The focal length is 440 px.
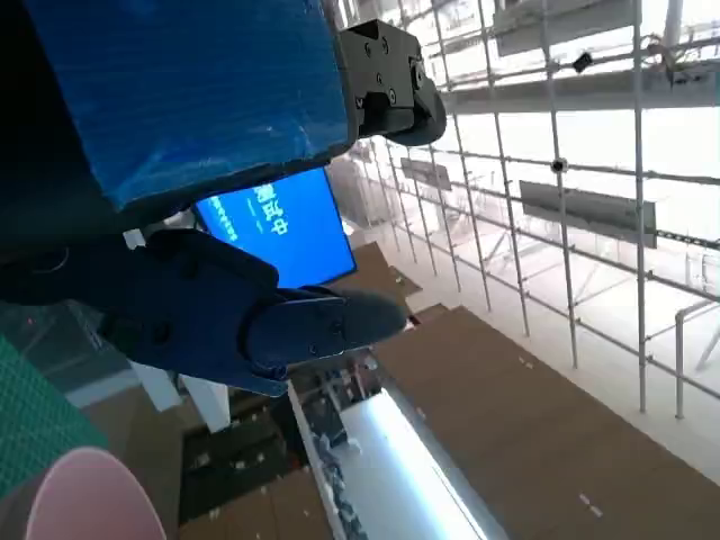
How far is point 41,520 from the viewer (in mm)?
267

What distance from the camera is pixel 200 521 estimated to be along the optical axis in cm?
239.5

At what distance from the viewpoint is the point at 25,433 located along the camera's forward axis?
1.324 ft

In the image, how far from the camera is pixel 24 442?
39.7cm

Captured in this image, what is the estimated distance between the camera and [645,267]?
280.7 cm
